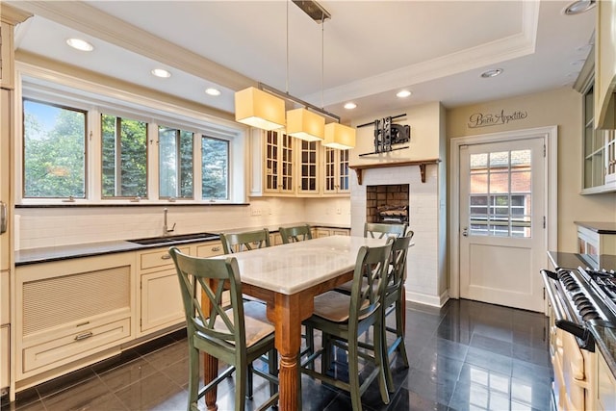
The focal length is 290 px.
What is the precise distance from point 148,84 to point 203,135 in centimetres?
101

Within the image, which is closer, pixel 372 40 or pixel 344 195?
pixel 372 40

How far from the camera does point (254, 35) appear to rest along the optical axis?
2422 mm

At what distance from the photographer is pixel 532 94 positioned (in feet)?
10.7

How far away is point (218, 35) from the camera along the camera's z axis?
2.41 m

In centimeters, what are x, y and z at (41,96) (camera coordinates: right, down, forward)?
(-233, -95, 253)

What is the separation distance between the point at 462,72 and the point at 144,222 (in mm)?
3546

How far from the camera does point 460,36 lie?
8.02 feet

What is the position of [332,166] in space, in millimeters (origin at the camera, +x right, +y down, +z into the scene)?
(388, -609, 4574)

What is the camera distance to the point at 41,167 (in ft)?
8.35

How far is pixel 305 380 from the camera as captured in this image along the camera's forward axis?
6.81 ft

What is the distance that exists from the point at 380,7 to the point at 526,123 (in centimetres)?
236

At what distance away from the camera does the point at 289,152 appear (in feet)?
14.8

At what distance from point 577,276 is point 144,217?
11.6 feet

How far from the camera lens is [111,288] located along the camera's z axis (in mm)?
2303

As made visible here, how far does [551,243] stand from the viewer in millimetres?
3184

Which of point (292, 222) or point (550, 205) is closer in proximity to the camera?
point (550, 205)

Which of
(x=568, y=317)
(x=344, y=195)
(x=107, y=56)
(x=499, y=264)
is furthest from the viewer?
(x=344, y=195)

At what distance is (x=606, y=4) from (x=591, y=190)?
2.35m

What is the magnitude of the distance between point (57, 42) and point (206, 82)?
112 cm

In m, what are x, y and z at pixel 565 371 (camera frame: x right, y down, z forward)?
(1.06, 0.68, 1.20)

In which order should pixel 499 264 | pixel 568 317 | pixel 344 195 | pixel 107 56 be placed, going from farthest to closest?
pixel 344 195 → pixel 499 264 → pixel 107 56 → pixel 568 317

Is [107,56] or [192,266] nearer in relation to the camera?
[192,266]
